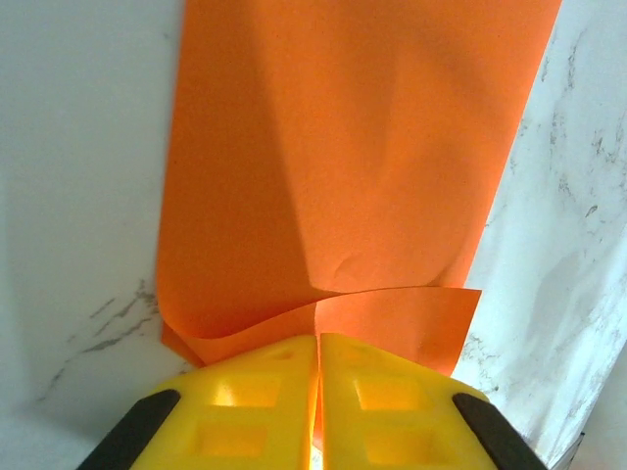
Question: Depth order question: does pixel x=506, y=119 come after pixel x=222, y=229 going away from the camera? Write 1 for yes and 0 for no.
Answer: 1

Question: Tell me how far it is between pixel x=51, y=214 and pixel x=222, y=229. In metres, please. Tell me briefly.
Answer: Around 0.025 metres, point to point.

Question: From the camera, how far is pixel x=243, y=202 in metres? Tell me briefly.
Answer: About 0.065 metres from the camera.

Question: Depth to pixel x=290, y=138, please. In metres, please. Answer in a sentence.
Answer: I'd estimate 0.067 metres.

